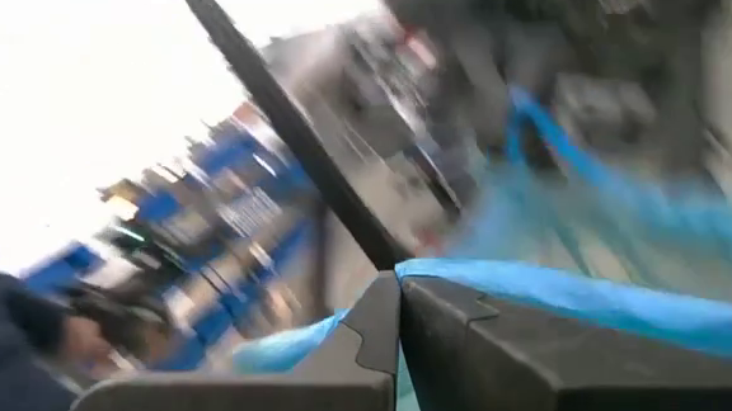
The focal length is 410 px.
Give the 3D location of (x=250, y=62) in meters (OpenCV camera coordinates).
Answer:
(-0.153, -0.190, 0.547)

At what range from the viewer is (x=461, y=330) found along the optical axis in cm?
6.7

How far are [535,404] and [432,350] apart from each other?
0.03 metres

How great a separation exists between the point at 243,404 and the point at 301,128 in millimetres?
551

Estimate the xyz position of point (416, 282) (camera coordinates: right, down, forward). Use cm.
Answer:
(1.1, 1.7, 9.1)

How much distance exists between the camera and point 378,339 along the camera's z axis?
0.225 feet

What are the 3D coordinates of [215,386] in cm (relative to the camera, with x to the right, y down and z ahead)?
(-1.4, 1.6, 3.6)

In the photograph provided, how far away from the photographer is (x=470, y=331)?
6.2 cm

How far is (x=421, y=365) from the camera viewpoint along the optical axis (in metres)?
0.07

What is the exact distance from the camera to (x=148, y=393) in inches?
1.42

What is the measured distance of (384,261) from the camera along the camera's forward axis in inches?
23.88

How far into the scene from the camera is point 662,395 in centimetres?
3.4

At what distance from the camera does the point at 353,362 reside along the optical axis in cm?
6.2

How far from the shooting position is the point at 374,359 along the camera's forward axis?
0.204ft
